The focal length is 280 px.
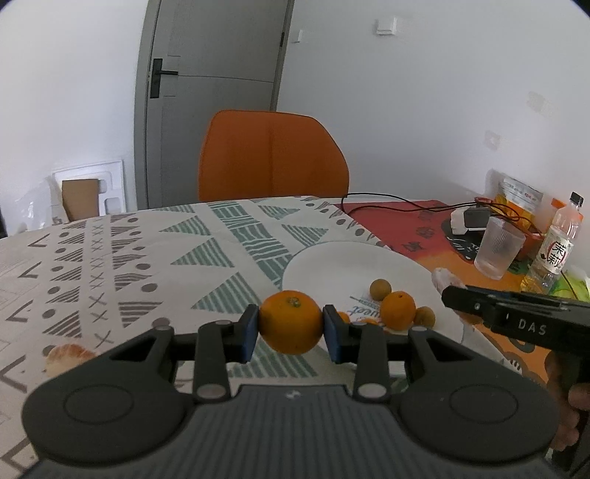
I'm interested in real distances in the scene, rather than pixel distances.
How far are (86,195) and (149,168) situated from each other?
42.0 cm

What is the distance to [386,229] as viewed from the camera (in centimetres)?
52.9

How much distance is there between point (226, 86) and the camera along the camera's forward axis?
1.401 meters

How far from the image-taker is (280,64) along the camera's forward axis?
1.471 metres

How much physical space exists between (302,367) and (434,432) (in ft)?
0.657

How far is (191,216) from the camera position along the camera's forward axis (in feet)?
1.421

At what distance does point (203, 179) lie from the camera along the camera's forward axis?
2.056 ft

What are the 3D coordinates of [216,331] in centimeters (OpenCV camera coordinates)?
(-2.8, 3.1, 9.4)

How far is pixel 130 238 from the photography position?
34.8cm

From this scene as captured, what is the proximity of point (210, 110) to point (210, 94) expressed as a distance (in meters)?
0.100

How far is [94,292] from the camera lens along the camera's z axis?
24.1cm

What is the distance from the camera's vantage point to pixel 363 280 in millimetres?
340

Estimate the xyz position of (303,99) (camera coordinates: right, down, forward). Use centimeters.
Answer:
(5.9, -81.8, 137.9)

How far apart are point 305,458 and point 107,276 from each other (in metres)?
0.319

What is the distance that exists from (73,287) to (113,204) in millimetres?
1423

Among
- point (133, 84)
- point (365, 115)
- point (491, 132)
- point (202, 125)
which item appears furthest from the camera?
point (202, 125)

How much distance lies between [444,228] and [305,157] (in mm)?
465

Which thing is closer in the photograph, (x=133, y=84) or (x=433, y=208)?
(x=433, y=208)

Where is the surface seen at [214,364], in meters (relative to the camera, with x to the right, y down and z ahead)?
(-0.023, 0.034, 0.072)

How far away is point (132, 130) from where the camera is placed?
1257 millimetres

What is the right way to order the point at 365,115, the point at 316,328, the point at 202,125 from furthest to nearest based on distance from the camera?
the point at 202,125, the point at 365,115, the point at 316,328

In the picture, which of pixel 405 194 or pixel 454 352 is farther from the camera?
pixel 405 194

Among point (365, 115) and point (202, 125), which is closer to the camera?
point (365, 115)
